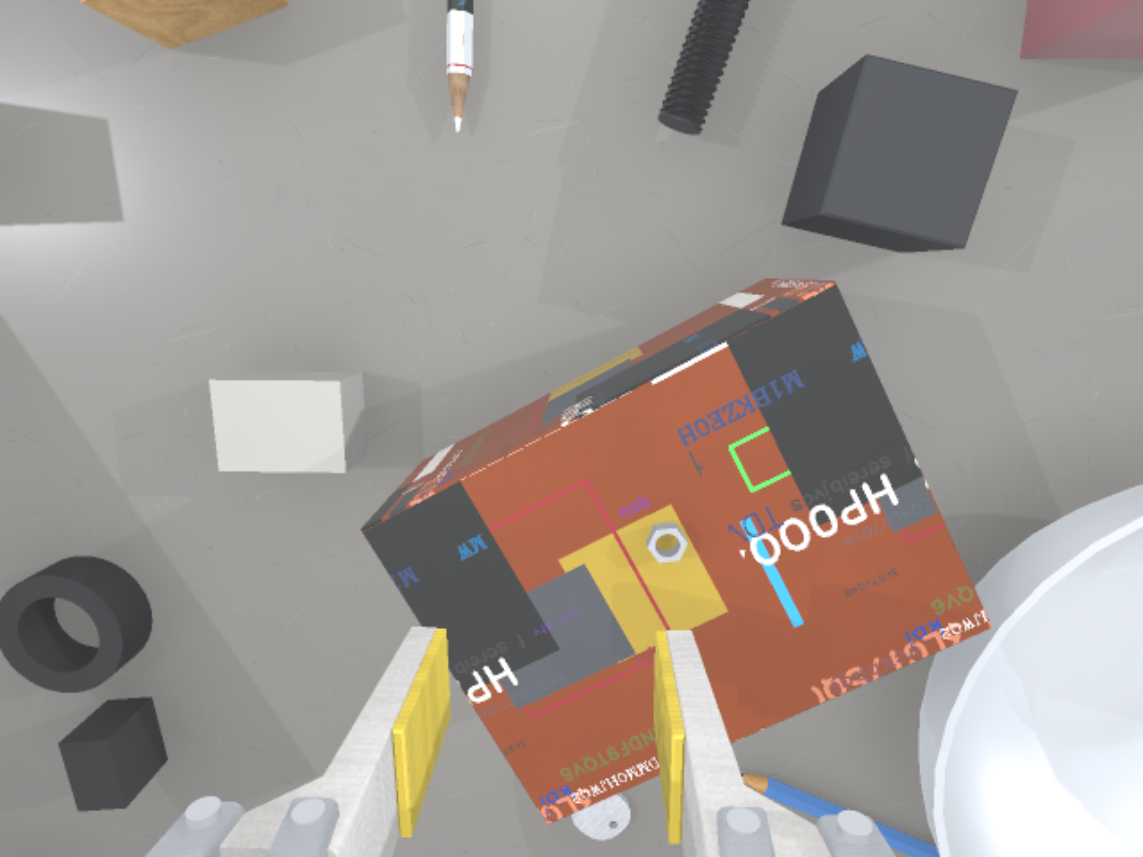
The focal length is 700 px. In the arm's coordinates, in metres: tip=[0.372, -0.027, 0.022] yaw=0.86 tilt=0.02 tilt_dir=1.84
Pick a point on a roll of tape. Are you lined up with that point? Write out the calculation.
Roll of tape: pixel (52, 645)
Spot straight below the gripper: (560, 584)
Error right in the picture ~ -0.211 m
Error up in the picture ~ -0.059 m
Picture right, in the arm's axes = (cos(yaw), sin(yaw)) = (cos(0.86), sin(0.86)) = (0.652, 0.758)
Picture up, in the arm's axes = (-sin(yaw), cos(yaw)) = (-0.758, 0.652)
Move = error right * picture right + error up * picture up = -0.211 * (0.652, 0.758) + (-0.059) * (-0.758, 0.652) = (-0.093, -0.198) m
Target = tip + move = (0.372, -0.027) + (-0.093, -0.198) = (0.279, -0.225) m
Length of the move = sqrt((-0.093)**2 + (-0.198)**2) = 0.219 m
Lined up (within 0.02 m)? 0.219 >= 0.02, so no
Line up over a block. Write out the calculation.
Block: pixel (288, 420)
Spot straight below the gripper: (560, 584)
Error right in the picture ~ -0.097 m
Error up in the picture ~ 0.038 m
Picture right, in the arm's axes = (cos(yaw), sin(yaw)) = (cos(0.86), sin(0.86)) = (0.652, 0.758)
Picture up, in the arm's axes = (-sin(yaw), cos(yaw)) = (-0.758, 0.652)
Move = error right * picture right + error up * picture up = -0.097 * (0.652, 0.758) + 0.038 * (-0.758, 0.652) = (-0.092, -0.049) m
Target = tip + move = (0.372, -0.027) + (-0.092, -0.049) = (0.280, -0.076) m
Length of the move = sqrt((-0.092)**2 + (-0.049)**2) = 0.104 m
Lined up before the move (within 0.02 m)? 0.104 >= 0.02, so no
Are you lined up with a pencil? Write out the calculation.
Pencil: pixel (824, 806)
Spot straight below the gripper: (560, 584)
Error right in the picture ~ 0.106 m
Error up in the picture ~ -0.133 m
Picture right, in the arm's axes = (cos(yaw), sin(yaw)) = (cos(0.86), sin(0.86)) = (0.652, 0.758)
Picture up, in the arm's axes = (-sin(yaw), cos(yaw)) = (-0.758, 0.652)
Move = error right * picture right + error up * picture up = 0.106 * (0.652, 0.758) + (-0.133) * (-0.758, 0.652) = (0.170, -0.006) m
Target = tip + move = (0.372, -0.027) + (0.170, -0.006) = (0.542, -0.033) m
Length of the move = sqrt(0.170**2 + (-0.006)**2) = 0.170 m
Lined up (within 0.02 m)? 0.170 >= 0.02, so no
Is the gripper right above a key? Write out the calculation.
Key: pixel (602, 818)
Spot straight below the gripper: (560, 584)
Error right in the picture ~ 0.013 m
Error up in the picture ~ -0.143 m
Picture right, in the arm's axes = (cos(yaw), sin(yaw)) = (cos(0.86), sin(0.86)) = (0.652, 0.758)
Picture up, in the arm's axes = (-sin(yaw), cos(yaw)) = (-0.758, 0.652)
Move = error right * picture right + error up * picture up = 0.013 * (0.652, 0.758) + (-0.143) * (-0.758, 0.652) = (0.117, -0.083) m
Target = tip + move = (0.372, -0.027) + (0.117, -0.083) = (0.489, -0.110) m
Length of the move = sqrt(0.117**2 + (-0.083)**2) = 0.143 m
Lined up (within 0.02 m)? 0.143 >= 0.02, so no
